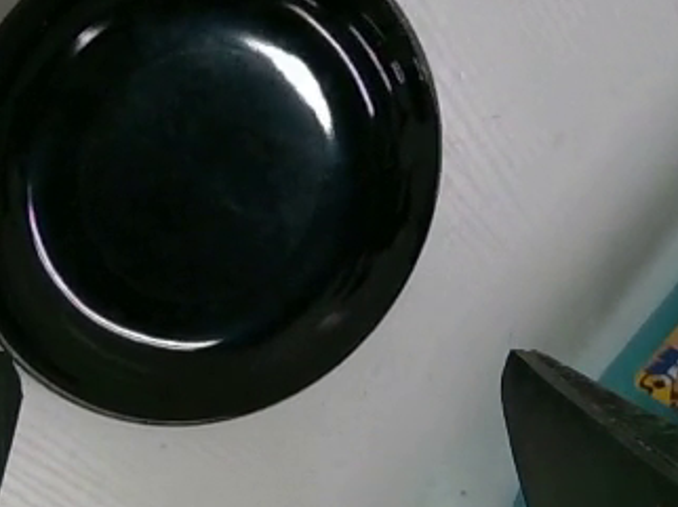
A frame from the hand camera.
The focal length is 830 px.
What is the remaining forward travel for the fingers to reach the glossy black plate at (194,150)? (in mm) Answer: 97 millimeters.
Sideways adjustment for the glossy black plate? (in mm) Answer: 21 millimeters left.
